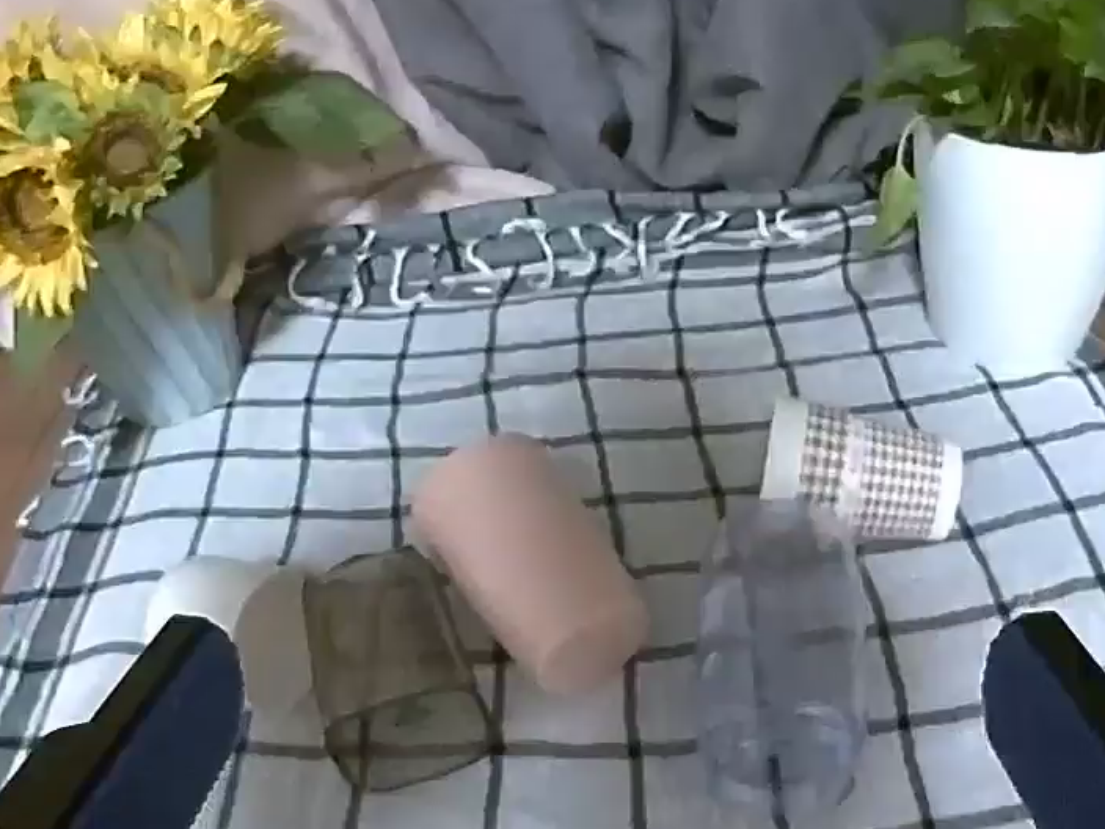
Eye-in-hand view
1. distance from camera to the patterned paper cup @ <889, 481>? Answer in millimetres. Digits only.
437
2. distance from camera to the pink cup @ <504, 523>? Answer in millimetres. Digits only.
419
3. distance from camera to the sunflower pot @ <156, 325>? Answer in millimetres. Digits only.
564
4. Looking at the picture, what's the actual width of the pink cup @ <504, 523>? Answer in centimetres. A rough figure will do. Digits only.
7
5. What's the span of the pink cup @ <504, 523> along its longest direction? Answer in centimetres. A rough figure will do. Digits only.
12
